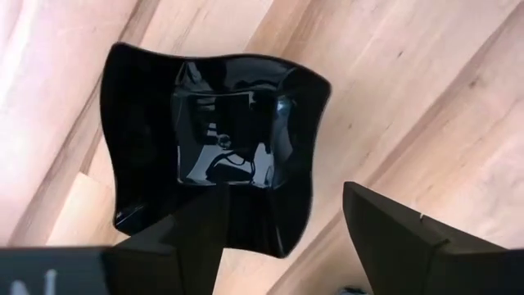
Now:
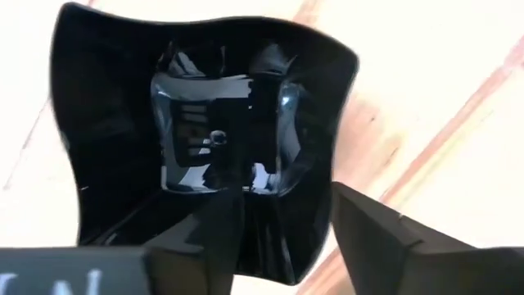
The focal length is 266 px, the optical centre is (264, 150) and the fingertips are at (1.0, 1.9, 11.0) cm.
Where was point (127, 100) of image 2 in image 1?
[154, 108]
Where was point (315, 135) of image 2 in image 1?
[303, 140]
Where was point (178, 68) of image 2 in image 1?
[192, 85]
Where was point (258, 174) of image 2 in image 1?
[257, 170]
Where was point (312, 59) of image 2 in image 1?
[299, 81]
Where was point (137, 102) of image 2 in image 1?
[161, 111]
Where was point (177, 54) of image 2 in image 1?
[193, 76]
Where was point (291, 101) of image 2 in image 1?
[284, 107]
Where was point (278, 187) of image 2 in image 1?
[273, 181]
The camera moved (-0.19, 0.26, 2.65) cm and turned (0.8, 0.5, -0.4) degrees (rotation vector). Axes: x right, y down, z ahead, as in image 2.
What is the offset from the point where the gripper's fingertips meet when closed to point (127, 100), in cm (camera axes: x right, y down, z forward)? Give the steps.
In image 1: (154, 108)
Lens distortion: small
Corrected for the turn = (154, 108) rotated by (-0.8, -0.5, 0.4) degrees = (152, 111)
Parallax in x = 152 - 127 = 25 px
Pixels from centre = 152 - 264 = -112 px
Depth = (focal length * move right - pixels from centre * move ahead) / parallax = (266 * (-0.19) - (-112) * 2.65) / 25 = (-50.54 - (-296.8)) / 25 = 246.26 / 25 = 9.9 cm
Right of the camera = (x - centre x) * depth / focal length = (127 - 264) * 9.9 / 266 = -5.1 cm
Down from the camera = (y - centre y) * depth / focal length = (100 - 150) * 9.9 / 266 = -1.9 cm
From the fingertips = (right, down, depth) - fingertips = (-5.1, -1.9, 9.9) - (1.0, 1.9, 11.0) = (-6.1, -3.8, -1.1) cm
Between the fingers? no
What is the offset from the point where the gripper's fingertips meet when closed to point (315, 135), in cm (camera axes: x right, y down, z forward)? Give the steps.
In image 1: (303, 140)
Lens distortion: small
Corrected for the turn = (303, 140) rotated by (-0.8, -0.5, 0.4) degrees = (301, 144)
Parallax in x = 301 - 315 = -14 px
Pixels from centre = 301 - 264 = 37 px
Depth = (focal length * move right - pixels from centre * move ahead) / parallax = (266 * (-0.19) - 37 * 2.65) / (-14) = (-50.54 - 98.05) / (-14) = -148.59 / (-14) = 10.6 cm
Right of the camera = (x - centre x) * depth / focal length = (315 - 264) * 10.6 / 266 = 2.0 cm
Down from the camera = (y - centre y) * depth / focal length = (135 - 150) * 10.6 / 266 = -0.6 cm
From the fingertips = (right, down, depth) - fingertips = (2.0, -0.6, 10.6) - (1.0, 1.9, 11.0) = (1.0, -2.5, -0.4) cm
Between the fingers? no
